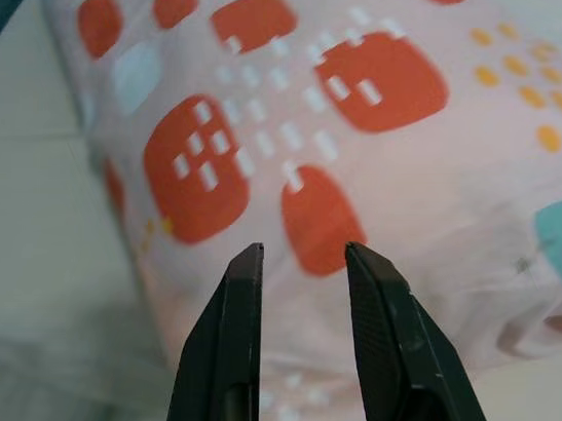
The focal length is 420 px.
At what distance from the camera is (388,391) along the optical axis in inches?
3.00

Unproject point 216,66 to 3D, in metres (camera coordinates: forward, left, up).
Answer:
(0.244, 0.038, 0.085)

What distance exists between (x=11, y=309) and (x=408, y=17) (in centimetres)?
39.2

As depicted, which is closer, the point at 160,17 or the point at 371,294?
the point at 371,294

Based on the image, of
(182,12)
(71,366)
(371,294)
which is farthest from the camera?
(71,366)

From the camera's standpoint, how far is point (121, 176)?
0.258 metres

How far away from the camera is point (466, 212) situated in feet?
0.667

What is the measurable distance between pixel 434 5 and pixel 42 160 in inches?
15.30

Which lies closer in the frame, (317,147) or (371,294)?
(371,294)

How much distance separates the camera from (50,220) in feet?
1.295

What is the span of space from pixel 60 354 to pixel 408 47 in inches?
13.86

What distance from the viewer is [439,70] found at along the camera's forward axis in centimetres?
22.3

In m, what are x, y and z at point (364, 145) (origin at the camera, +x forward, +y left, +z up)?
(0.209, -0.041, 0.032)

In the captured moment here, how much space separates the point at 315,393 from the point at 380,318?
157mm

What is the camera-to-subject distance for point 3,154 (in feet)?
1.428

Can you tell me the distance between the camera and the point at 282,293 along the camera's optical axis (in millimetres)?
202

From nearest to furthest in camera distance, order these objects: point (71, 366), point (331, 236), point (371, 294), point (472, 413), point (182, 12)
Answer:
point (472, 413) < point (371, 294) < point (331, 236) < point (182, 12) < point (71, 366)

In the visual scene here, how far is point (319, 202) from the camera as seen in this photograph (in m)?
0.204

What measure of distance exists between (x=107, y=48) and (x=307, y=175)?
195 millimetres

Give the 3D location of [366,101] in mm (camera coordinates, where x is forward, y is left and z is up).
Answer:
(216, -44, 56)

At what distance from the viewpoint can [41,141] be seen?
0.437 m

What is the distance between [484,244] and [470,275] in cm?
1.6

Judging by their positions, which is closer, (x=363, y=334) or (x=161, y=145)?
(x=363, y=334)
